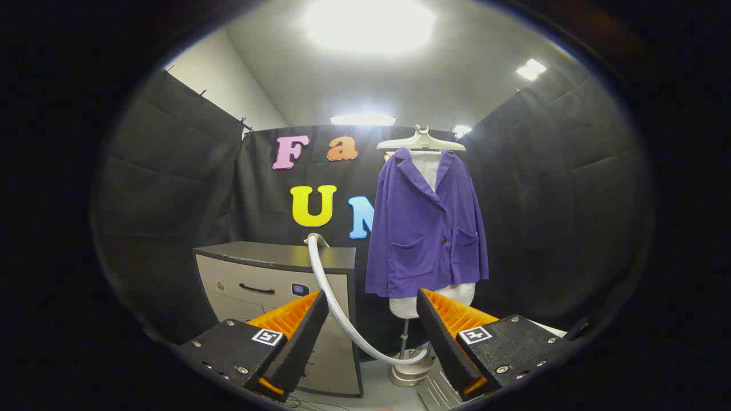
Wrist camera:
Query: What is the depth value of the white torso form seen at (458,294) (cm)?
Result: 54.7 cm
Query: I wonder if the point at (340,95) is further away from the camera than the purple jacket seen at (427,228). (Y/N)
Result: Y
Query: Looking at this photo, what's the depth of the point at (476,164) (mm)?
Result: 1215 mm
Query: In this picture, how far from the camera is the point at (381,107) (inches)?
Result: 102.7 in
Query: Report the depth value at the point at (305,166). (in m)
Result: 1.253 m
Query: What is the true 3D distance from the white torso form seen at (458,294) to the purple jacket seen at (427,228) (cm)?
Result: 29.9 cm
